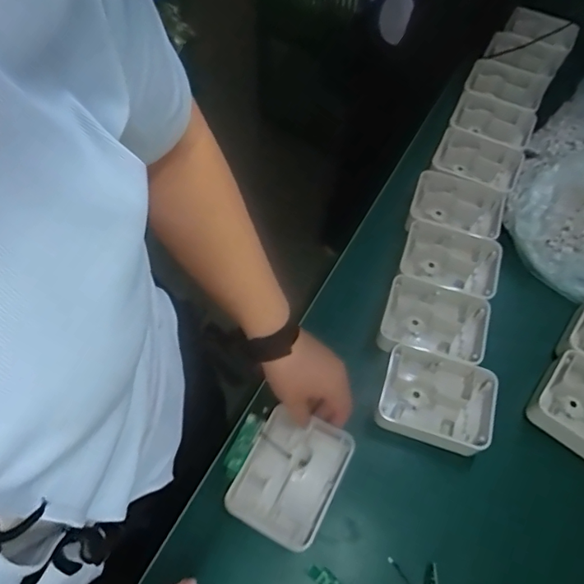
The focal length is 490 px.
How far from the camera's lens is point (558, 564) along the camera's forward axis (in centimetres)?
61.9

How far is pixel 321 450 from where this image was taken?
544 mm

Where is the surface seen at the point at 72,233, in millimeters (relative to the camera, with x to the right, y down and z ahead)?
(-83, -22, 187)

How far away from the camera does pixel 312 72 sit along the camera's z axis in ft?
4.72

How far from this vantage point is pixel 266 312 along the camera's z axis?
0.45 m

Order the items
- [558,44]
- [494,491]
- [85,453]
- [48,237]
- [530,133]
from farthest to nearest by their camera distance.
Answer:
[558,44] → [530,133] → [494,491] → [85,453] → [48,237]

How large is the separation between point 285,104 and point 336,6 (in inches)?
13.95

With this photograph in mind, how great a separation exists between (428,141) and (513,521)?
0.57 meters

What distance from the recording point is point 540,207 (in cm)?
67.5

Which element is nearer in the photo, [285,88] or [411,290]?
[411,290]

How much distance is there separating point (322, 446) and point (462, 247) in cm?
34.7

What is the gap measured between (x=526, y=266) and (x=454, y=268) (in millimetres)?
110

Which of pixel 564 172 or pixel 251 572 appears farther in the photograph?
pixel 564 172

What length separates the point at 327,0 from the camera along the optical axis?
130.6cm

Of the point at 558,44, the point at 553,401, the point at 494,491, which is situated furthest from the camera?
the point at 558,44

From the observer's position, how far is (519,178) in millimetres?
755

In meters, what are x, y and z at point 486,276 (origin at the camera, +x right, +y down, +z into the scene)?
(0.270, -0.021, 0.682)

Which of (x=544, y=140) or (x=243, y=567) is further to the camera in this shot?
(x=544, y=140)

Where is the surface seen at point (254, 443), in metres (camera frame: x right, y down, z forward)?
(-0.041, 0.167, 0.541)

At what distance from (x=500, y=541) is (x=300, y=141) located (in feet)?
4.25

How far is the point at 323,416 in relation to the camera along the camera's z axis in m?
0.56

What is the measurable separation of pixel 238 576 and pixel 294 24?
1.40 m

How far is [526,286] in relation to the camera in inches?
27.53
